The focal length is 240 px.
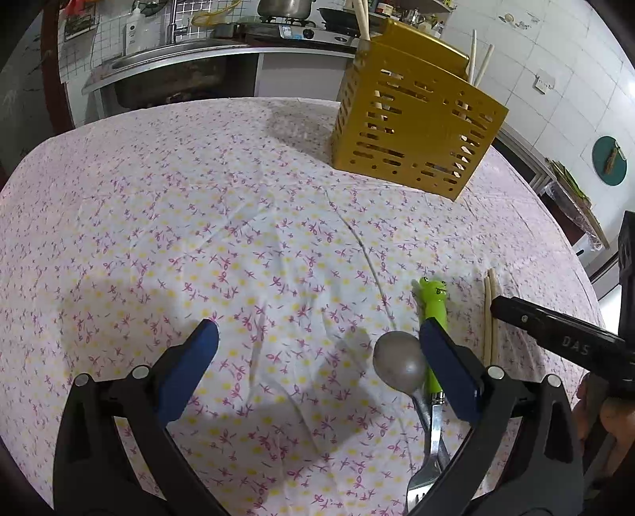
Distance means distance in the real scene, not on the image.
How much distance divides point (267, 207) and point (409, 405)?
0.542 ft

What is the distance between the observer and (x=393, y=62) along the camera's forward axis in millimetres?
143

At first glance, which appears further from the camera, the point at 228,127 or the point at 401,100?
the point at 228,127

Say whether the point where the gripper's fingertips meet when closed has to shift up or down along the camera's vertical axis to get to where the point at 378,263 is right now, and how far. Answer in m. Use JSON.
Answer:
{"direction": "up", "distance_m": 0.028}

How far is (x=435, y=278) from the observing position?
0.576 feet

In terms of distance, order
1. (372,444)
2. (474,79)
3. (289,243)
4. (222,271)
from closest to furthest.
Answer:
1. (372,444)
2. (222,271)
3. (289,243)
4. (474,79)

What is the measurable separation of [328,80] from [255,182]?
1.150 meters

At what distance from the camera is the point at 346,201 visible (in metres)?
0.202

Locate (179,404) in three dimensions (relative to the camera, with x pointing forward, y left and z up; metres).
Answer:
(0.064, 0.049, -0.054)

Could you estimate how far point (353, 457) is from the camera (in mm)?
94

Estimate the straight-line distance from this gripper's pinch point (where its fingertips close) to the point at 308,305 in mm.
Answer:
13

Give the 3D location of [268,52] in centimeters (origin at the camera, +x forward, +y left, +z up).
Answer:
(64.4, 17.3, 71.7)

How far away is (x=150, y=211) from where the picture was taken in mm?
152

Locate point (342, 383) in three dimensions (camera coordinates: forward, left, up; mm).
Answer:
(119, -14, -70)

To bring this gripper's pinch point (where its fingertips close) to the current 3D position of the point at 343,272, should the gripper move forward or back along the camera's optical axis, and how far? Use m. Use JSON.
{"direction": "forward", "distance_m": 0.030}

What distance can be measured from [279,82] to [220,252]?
101.1cm

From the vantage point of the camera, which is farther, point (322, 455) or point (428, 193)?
point (428, 193)

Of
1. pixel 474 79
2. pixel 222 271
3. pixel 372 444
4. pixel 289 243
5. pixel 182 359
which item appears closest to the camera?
pixel 182 359

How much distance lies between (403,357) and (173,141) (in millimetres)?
280

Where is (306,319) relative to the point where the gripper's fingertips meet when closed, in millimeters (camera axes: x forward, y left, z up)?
(6, 6, -3)

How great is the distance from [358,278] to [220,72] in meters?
0.935

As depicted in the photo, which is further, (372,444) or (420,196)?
(420,196)

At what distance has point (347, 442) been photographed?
0.099 m

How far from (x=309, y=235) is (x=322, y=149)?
0.406ft

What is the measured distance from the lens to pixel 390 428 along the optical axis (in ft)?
0.350

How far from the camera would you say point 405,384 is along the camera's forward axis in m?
0.123

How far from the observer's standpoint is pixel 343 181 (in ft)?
0.714
